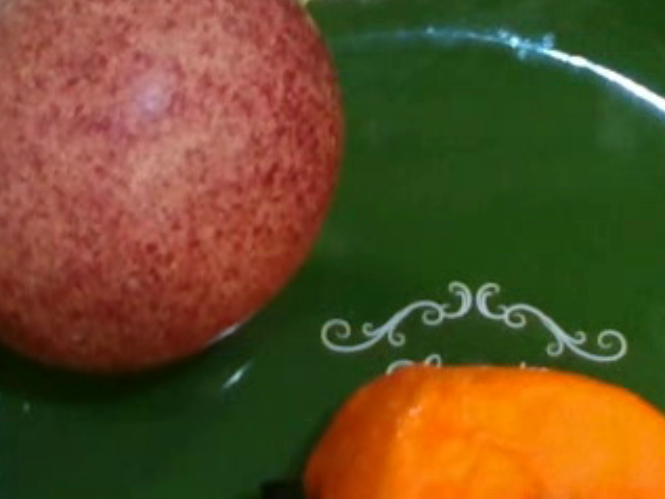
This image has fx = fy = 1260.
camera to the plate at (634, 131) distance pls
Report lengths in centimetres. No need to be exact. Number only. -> 24
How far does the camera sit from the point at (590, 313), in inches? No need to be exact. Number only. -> 9
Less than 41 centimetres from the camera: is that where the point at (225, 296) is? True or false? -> true
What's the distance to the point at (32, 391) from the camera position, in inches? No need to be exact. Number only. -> 8
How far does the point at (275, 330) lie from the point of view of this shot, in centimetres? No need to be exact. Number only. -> 22
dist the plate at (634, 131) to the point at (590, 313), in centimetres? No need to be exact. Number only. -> 4
